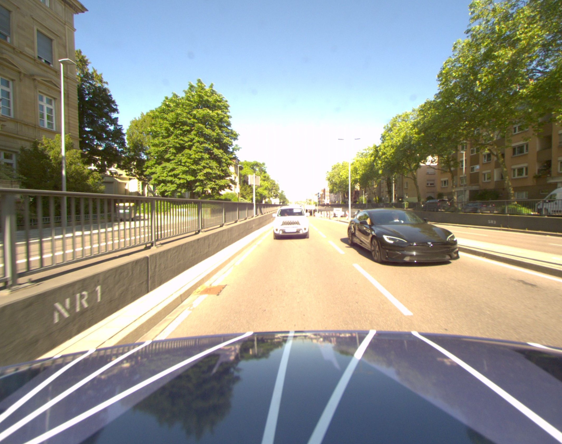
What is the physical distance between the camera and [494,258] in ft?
20.4

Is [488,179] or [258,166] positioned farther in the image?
[258,166]

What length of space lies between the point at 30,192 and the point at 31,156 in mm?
2017

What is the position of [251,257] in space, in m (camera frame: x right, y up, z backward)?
(-1.01, -1.23, -8.45)

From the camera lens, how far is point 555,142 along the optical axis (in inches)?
918

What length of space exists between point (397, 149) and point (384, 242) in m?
34.7

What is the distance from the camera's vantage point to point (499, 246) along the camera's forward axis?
9.23 meters

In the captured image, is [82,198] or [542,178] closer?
[82,198]

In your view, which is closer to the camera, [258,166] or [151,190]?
[151,190]

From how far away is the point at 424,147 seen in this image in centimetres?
2575

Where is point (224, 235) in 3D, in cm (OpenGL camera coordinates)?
(-199, -46, -869)

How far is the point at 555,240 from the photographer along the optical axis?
11.2m

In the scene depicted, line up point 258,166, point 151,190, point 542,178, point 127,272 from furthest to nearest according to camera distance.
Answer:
point 258,166 → point 151,190 → point 542,178 → point 127,272

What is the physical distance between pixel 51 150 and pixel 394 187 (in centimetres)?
6782

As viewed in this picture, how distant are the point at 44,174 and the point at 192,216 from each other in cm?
1343

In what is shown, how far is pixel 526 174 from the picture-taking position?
95.6ft

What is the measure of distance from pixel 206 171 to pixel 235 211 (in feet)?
44.6

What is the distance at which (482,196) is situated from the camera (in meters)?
31.4

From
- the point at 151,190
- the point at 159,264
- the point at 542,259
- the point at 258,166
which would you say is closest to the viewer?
the point at 159,264

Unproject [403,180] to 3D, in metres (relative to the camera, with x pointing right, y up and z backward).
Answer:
(31.35, 10.61, -59.04)

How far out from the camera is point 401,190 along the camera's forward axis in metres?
60.2

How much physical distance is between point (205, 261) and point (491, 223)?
65.3 ft

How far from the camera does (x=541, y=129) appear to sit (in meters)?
24.7
